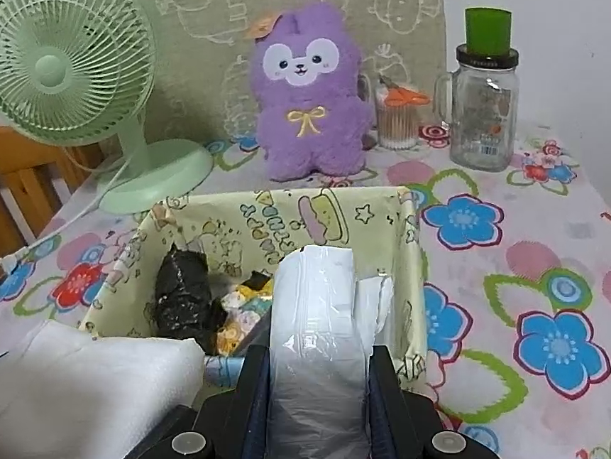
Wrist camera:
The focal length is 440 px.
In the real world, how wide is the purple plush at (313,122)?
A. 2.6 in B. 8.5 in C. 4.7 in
C
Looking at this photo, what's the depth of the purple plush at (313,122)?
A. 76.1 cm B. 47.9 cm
B
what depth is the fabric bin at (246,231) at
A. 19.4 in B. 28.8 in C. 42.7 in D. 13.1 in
D
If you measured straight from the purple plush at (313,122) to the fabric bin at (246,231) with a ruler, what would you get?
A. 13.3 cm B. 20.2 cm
B
